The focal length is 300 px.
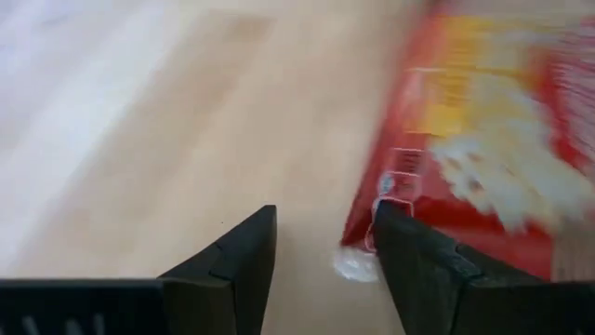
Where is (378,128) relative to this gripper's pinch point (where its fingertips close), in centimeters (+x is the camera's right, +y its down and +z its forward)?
(2.1, -3.5, 1.0)

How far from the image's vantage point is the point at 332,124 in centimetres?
12.3

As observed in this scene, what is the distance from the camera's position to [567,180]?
0.302ft

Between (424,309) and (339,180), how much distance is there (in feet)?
0.17

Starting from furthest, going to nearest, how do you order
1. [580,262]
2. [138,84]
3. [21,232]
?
[138,84] > [21,232] > [580,262]

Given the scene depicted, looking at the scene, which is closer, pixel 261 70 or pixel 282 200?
pixel 282 200

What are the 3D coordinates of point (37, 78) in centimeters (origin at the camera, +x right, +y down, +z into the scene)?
(-14.1, -4.9, 16.0)

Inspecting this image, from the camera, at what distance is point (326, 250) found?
0.333 feet

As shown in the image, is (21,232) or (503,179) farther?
(21,232)

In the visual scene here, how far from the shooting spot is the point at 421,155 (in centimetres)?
10.3

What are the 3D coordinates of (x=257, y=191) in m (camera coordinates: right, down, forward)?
(-0.016, 0.008, 0.114)

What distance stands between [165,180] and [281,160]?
0.158 ft

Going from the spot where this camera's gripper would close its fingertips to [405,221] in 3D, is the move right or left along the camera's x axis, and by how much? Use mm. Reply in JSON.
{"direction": "right", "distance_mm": 21}

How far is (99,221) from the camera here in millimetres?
118

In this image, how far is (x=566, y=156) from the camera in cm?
9.5

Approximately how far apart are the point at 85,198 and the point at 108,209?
0.042 ft

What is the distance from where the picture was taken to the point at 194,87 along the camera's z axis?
0.14 m

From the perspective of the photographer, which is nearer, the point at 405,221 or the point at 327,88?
the point at 405,221

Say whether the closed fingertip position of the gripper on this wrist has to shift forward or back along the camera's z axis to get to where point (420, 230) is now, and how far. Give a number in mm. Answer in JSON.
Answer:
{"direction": "back", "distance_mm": 28}

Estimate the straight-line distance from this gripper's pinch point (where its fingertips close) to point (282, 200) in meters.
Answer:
0.02

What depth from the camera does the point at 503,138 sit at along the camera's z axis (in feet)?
0.33

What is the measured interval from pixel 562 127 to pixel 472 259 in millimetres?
69

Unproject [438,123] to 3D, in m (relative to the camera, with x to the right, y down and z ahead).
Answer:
(0.049, -0.017, 0.107)

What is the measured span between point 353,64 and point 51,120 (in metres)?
0.15

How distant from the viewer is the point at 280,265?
10.1cm

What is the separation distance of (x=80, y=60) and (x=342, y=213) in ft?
0.54

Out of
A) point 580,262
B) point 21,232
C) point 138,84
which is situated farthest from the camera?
point 138,84
